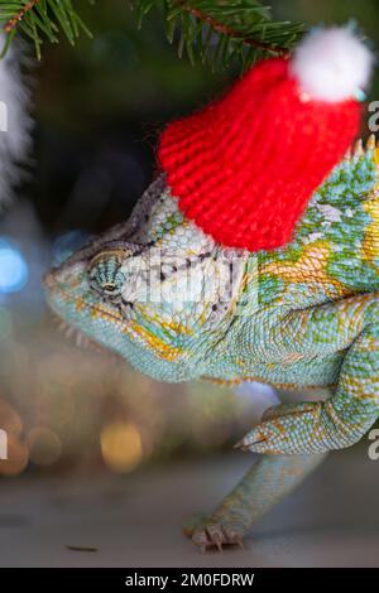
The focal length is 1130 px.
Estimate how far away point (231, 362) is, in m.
0.36
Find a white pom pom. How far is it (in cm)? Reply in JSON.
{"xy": [331, 64], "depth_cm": 27.2}
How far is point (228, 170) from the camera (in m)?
0.30
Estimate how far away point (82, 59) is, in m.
0.41
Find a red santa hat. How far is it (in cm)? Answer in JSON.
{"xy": [269, 141], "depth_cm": 28.3}
